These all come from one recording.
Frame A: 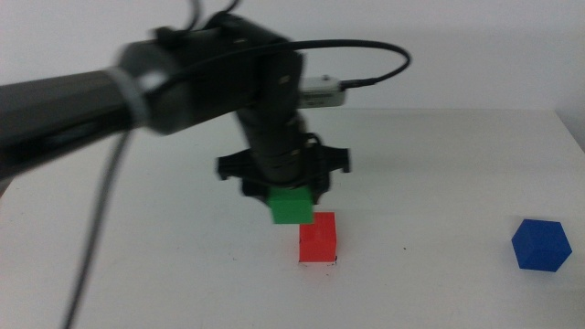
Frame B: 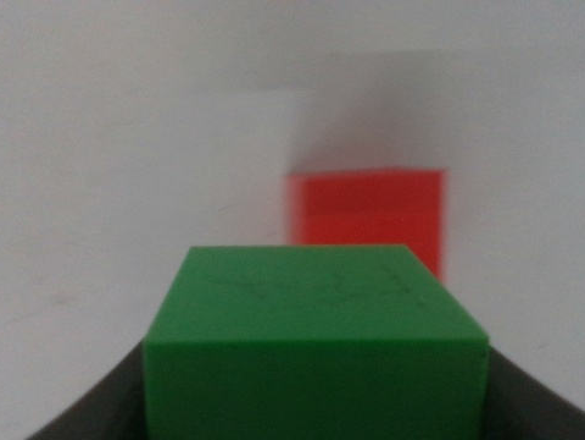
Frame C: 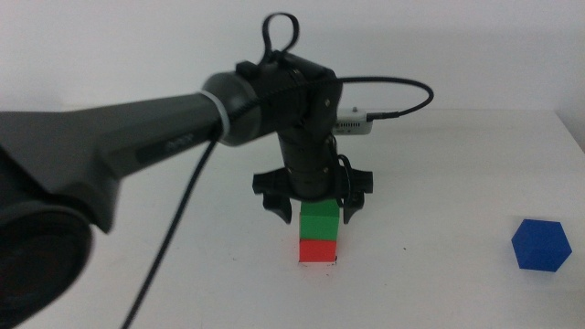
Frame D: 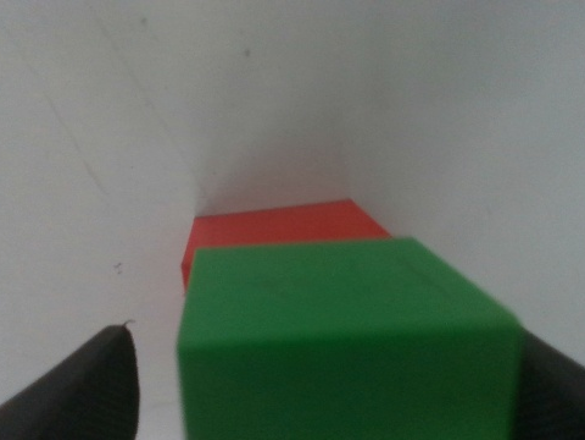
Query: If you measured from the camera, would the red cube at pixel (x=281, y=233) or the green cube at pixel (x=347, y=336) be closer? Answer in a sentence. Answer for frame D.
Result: Between the red cube at pixel (x=281, y=233) and the green cube at pixel (x=347, y=336), the one that comes first in depth is the green cube.
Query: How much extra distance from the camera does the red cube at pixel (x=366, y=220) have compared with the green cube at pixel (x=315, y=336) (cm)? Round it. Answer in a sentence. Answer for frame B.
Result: The camera's distance to the red cube at pixel (x=366, y=220) is greater than its distance to the green cube at pixel (x=315, y=336) by 12 centimeters.
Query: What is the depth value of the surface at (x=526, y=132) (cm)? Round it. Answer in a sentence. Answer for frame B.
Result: The estimated depth of the surface at (x=526, y=132) from the camera is 25 centimeters.
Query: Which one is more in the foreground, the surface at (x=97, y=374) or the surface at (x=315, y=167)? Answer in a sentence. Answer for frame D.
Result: Of the surface at (x=315, y=167) and the surface at (x=97, y=374), the one nearer the lens is the surface at (x=97, y=374).
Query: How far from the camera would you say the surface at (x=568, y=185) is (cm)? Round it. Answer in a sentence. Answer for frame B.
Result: The surface at (x=568, y=185) is at a depth of 25 centimeters.
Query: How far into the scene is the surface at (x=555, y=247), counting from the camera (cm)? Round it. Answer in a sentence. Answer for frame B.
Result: The surface at (x=555, y=247) sits 26 centimeters from the camera.
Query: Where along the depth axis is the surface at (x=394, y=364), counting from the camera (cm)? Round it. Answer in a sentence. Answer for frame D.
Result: The surface at (x=394, y=364) appears at a camera distance of 9 centimeters.
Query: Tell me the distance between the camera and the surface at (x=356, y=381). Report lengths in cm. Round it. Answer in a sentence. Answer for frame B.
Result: The distance between the lens and the surface at (x=356, y=381) is 9 centimeters.
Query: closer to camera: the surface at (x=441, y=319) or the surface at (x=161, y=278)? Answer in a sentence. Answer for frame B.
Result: When the surface at (x=441, y=319) and the surface at (x=161, y=278) are compared by distance to the camera, the closer is the surface at (x=441, y=319).
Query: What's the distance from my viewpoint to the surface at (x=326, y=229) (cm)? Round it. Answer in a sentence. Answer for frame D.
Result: The range from the camera to the surface at (x=326, y=229) is 17 centimeters.
